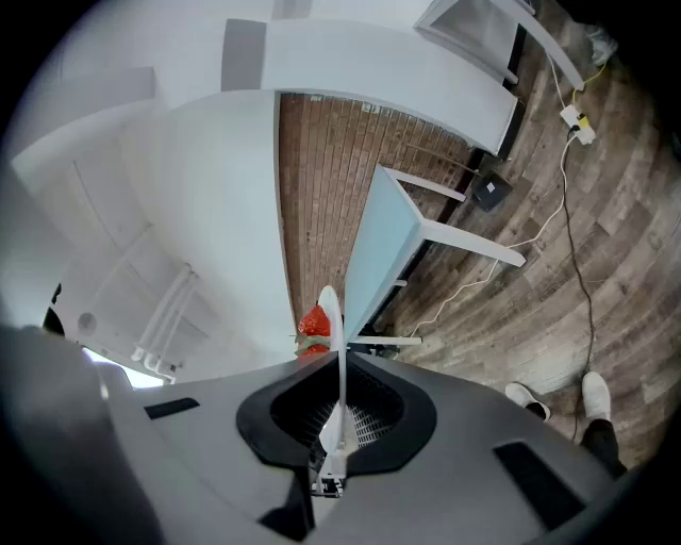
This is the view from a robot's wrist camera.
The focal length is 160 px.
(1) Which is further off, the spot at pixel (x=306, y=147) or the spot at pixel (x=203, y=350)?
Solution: The spot at pixel (x=203, y=350)
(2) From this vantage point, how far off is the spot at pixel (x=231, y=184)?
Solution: 93.1 centimeters
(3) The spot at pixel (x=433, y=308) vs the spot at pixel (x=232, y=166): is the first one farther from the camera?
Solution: Yes
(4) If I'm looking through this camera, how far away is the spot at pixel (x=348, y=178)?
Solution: 104.5 centimeters
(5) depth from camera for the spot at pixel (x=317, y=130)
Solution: 81.3 centimeters
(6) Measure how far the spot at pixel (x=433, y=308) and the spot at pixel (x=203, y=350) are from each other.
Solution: 344.6 centimeters
